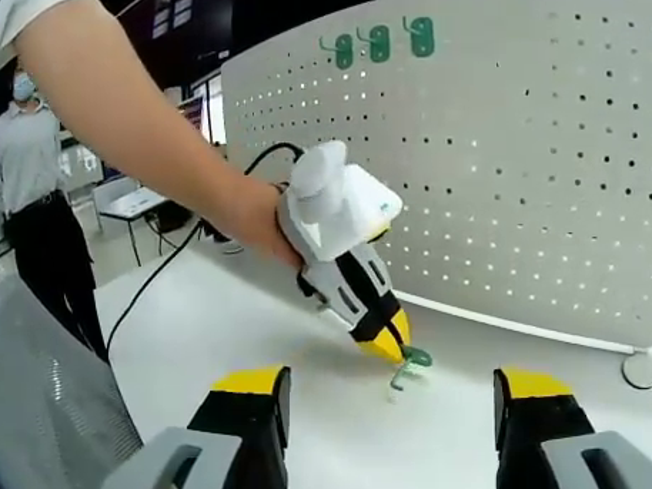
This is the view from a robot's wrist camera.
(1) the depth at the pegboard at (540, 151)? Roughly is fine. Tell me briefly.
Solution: Approximately 21 cm.
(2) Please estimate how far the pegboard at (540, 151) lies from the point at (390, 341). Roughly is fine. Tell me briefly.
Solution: Straight line: 22 cm.
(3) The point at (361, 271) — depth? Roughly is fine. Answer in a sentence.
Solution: It's about 27 cm away.
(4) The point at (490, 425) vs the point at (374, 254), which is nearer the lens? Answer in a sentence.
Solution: The point at (490, 425) is nearer the lens.
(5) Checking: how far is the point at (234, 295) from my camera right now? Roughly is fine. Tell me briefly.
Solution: 45 cm from the camera.
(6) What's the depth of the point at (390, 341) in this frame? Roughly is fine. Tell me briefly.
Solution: About 26 cm from the camera.
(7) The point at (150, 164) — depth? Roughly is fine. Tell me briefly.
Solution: Somewhere near 20 cm.
